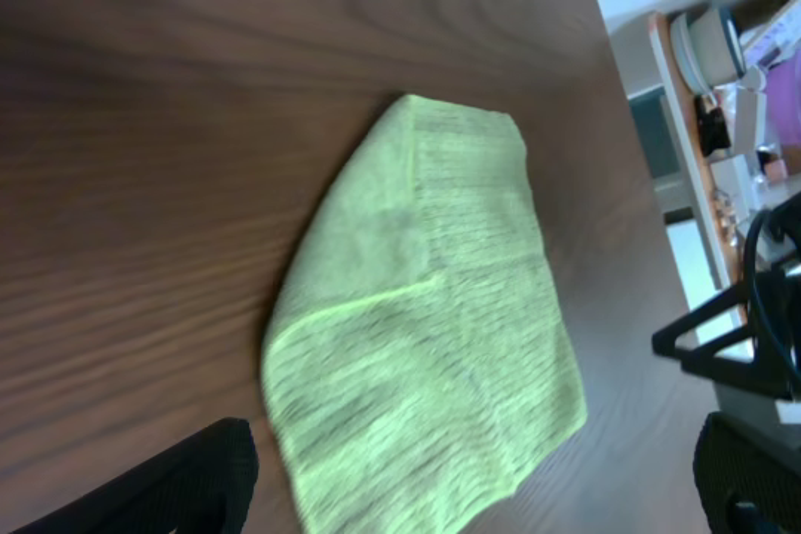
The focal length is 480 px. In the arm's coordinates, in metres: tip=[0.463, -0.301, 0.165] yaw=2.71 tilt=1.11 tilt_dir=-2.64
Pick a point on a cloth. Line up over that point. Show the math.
Cloth: pixel (422, 383)
Going straight down, the gripper lands at: (148, 435)
Gap right in the picture ≈ 0.155 m
Gap up in the picture ≈ 0.035 m
Picture right, in the arm's axes = (cos(yaw), sin(yaw)) = (cos(2.71), sin(2.71)) = (-0.908, 0.418)
Picture up, in the arm's axes = (-sin(yaw), cos(yaw)) = (-0.418, -0.908)
Move = gap right × picture right + gap up × picture up = 0.155 × (-0.908, 0.418) + 0.035 × (-0.418, -0.908) = (-0.155, 0.033) m
Target = tip + move = (0.463, -0.301) + (-0.155, 0.033) = (0.308, -0.268) m
Distance to move = √((-0.155)² + 0.033²) = 0.158 m
Lined up before the move (within 0.02 m)? 0.158 ≥ 0.02, so no
